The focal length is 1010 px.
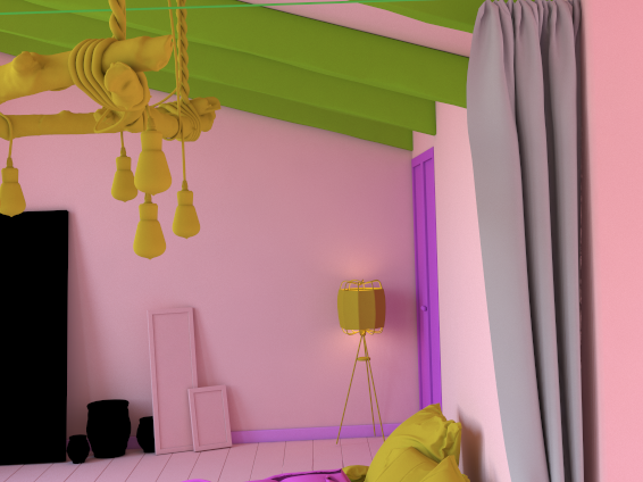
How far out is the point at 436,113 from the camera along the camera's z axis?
24.5 ft

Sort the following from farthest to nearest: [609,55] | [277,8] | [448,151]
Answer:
[448,151], [277,8], [609,55]

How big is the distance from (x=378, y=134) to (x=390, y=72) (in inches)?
140

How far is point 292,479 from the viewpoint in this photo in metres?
6.45

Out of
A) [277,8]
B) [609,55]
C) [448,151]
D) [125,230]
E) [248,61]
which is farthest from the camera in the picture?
[125,230]

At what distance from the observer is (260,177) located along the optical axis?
9379 millimetres

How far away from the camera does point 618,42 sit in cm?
336

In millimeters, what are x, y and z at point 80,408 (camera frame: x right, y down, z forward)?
(-2195, 1528, 9408)

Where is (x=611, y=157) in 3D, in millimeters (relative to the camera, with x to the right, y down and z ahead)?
(989, -285, 3371)

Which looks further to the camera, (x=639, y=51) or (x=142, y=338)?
(x=142, y=338)

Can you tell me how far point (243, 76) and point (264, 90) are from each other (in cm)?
18

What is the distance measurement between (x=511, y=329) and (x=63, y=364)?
6378 millimetres

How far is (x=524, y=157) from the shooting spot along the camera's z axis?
3.47 m

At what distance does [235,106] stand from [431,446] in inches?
171

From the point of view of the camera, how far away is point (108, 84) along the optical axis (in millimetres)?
2443

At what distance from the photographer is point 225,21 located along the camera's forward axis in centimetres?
567

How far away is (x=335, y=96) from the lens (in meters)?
7.50

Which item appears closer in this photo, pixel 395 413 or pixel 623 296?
pixel 623 296

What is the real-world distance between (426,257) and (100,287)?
3052mm

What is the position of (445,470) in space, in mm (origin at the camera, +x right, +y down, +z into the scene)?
(679, 1248, 5483)

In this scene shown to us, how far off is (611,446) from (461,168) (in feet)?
10.3

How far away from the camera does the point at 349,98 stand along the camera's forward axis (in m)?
7.51

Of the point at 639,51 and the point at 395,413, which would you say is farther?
the point at 395,413
